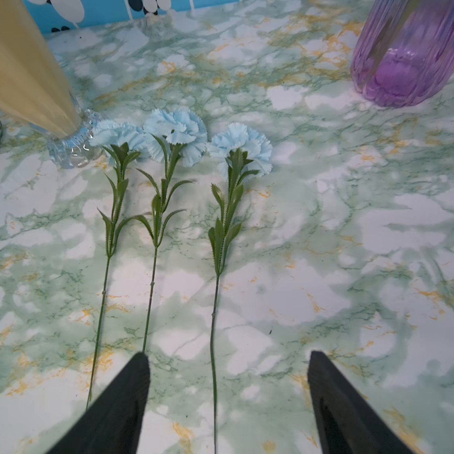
Operator: Is the pixel column number of the vase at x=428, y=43 lower than that of the image's centre column?
Robot: No
Operator: If someone looks at a mirrored copy of this photo, which side, right or left, should they search for the vase?
Robot: Left
